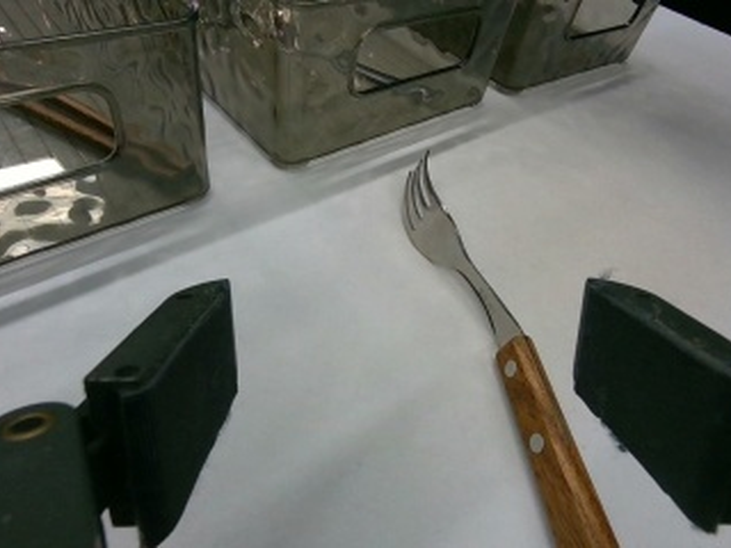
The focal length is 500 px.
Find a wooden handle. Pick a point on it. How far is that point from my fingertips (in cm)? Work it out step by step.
Where the fingertips would meet: at (409, 307), depth: about 11.4 cm
Wooden handle: at (565, 485), depth: about 14.2 cm
Forward = object depth - fingertip depth = 14.2 - 11.4 = 2.8 cm
Right of the fingertips: about 4.7 cm
Down from the fingertips: about 5.3 cm
Distance = sqrt(forward^2 + right^2 + down^2) = sqrt(2.8^2 + 4.7^2 + 5.3^2) = 7.6 cm
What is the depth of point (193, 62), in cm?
17.1
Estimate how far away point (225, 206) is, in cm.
21.6
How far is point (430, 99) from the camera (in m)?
0.27
